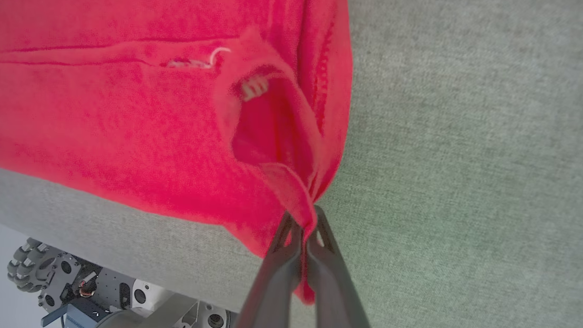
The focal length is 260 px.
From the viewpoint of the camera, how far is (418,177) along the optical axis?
4.00 inches

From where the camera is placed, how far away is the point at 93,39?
0.380ft

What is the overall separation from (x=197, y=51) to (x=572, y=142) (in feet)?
0.472

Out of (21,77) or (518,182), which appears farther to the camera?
(21,77)

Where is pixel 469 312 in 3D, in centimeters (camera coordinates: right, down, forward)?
(8.0, 6.7, 11.1)

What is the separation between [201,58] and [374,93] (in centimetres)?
7.0

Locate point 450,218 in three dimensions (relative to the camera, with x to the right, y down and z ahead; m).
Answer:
(0.064, 0.022, 0.102)

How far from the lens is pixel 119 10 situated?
0.109 metres

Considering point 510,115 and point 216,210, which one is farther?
point 216,210

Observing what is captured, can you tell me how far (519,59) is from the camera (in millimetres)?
86

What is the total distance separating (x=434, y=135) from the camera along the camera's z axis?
3.83 inches

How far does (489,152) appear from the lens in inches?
3.69

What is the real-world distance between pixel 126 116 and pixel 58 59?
43 millimetres

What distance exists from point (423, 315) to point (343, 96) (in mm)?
107

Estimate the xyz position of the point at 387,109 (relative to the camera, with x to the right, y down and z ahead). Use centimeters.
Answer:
(3.7, -2.1, 9.9)

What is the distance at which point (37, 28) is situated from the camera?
0.397ft

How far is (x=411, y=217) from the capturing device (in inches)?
4.18

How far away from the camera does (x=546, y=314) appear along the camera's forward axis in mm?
102

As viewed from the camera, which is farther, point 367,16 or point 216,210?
point 216,210

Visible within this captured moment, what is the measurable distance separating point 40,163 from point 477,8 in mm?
218
